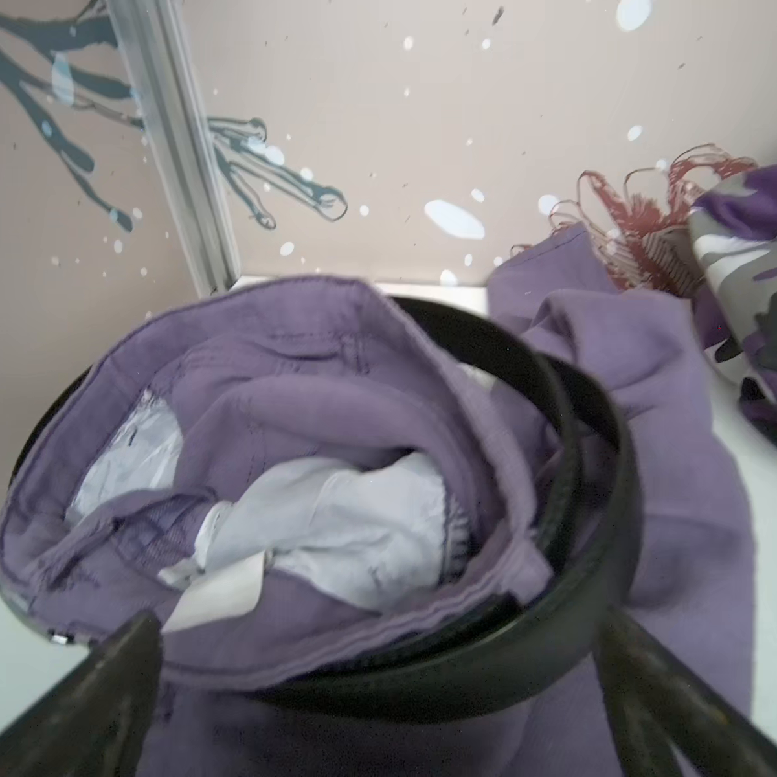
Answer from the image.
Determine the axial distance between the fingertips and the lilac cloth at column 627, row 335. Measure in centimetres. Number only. 16.7
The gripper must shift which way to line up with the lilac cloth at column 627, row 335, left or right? right
